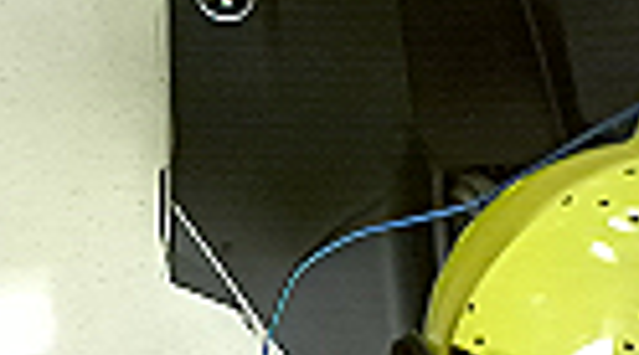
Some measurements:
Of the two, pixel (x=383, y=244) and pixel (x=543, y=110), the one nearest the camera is pixel (x=383, y=244).
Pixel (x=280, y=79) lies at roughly 17.5 in from the camera.
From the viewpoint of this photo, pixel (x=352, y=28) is 18.1 in away.
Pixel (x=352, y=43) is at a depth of 18.0 in.
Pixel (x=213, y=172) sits 16.6 in from the camera.
